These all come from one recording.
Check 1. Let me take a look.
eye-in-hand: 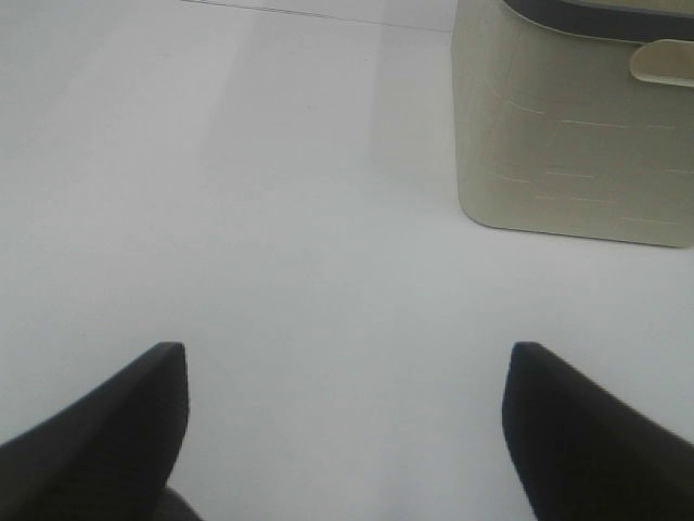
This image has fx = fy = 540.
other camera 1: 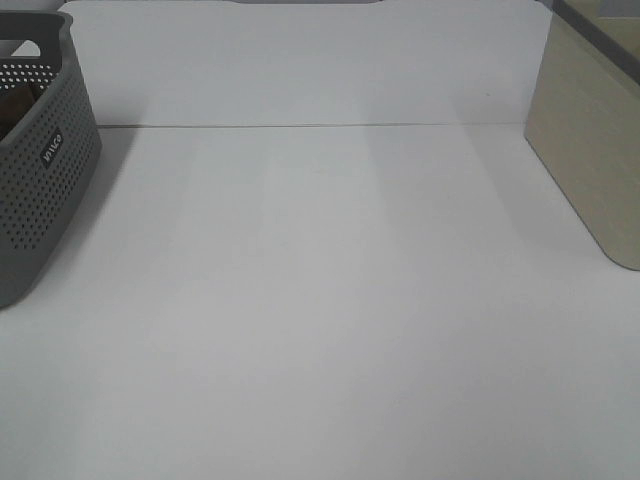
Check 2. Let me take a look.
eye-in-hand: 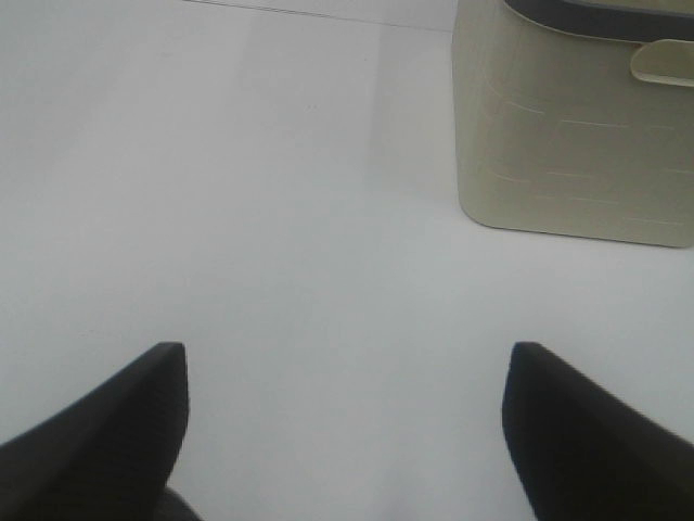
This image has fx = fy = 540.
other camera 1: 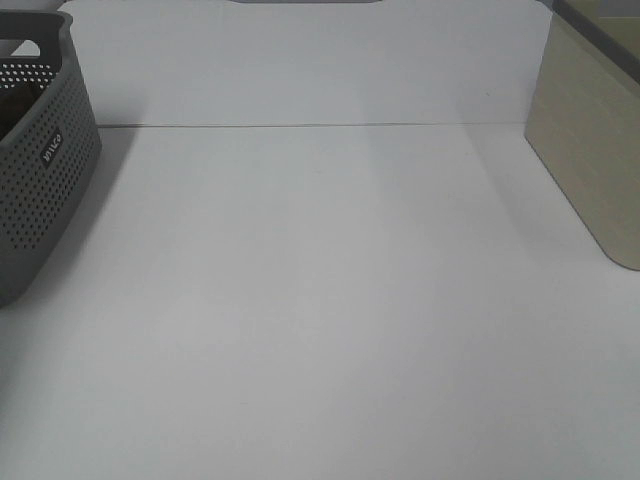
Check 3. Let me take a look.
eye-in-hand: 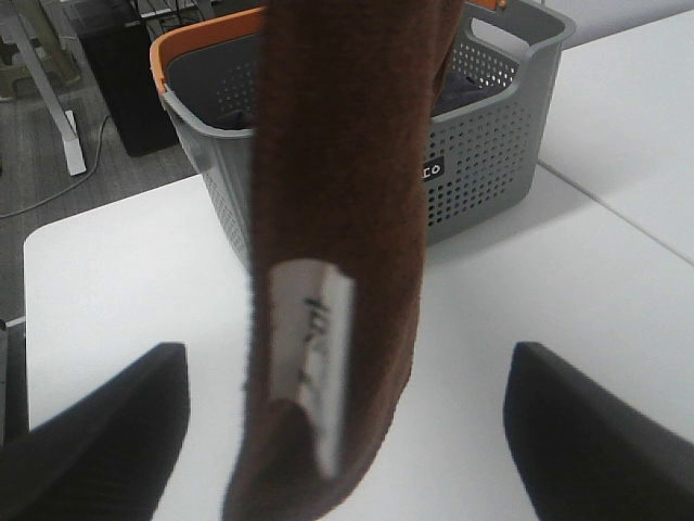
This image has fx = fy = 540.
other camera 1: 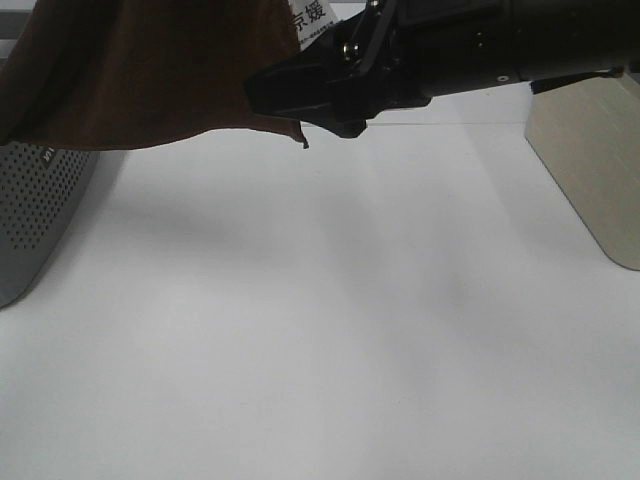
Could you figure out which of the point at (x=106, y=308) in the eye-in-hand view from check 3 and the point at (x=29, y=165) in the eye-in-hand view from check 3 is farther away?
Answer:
The point at (x=29, y=165) in the eye-in-hand view from check 3.
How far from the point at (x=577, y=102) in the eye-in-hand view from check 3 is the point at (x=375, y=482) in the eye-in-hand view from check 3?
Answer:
About 0.506 m.
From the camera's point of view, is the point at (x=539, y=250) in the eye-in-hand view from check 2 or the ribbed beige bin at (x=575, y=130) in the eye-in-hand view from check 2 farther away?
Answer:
The point at (x=539, y=250) in the eye-in-hand view from check 2.
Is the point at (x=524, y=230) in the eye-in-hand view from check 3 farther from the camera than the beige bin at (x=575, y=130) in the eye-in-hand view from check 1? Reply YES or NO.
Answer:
YES.
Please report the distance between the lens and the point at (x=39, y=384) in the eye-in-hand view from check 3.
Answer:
About 0.450 m.
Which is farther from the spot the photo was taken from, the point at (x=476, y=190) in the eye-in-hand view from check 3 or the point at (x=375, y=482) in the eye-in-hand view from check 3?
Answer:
The point at (x=476, y=190) in the eye-in-hand view from check 3.
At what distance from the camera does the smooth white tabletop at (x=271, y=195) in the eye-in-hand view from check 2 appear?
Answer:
About 0.497 m.
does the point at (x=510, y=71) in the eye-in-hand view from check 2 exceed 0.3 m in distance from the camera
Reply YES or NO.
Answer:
YES.
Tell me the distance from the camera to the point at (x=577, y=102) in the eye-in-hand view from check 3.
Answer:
About 0.656 m.
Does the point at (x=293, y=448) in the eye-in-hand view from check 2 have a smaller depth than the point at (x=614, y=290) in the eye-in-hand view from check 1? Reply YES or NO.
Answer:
YES.
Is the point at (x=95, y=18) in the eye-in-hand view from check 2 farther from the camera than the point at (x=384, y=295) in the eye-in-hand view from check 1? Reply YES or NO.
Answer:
YES.
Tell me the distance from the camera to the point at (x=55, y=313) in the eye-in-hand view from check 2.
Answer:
About 0.411 m.
